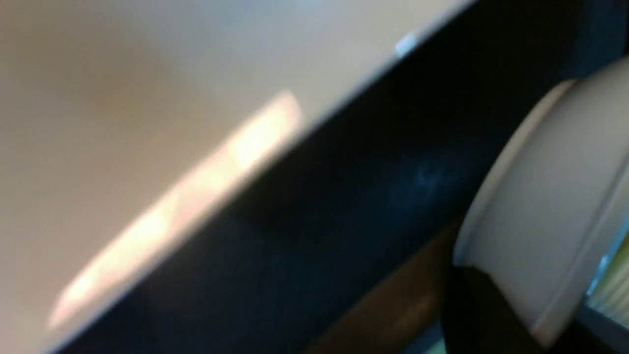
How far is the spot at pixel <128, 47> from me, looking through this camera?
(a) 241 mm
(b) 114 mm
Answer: b
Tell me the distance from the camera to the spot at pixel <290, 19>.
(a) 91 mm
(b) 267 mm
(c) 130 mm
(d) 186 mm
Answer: c
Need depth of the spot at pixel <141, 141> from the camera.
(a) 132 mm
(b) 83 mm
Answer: a
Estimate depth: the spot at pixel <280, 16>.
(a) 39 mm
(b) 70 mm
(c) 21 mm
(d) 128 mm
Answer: d
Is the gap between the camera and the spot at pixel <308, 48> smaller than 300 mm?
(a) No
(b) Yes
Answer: b
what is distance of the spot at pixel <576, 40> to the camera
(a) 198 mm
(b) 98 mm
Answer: a
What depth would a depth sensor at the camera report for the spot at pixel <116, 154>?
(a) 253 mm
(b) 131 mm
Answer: b
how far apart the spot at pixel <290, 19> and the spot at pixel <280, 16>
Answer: 3 mm
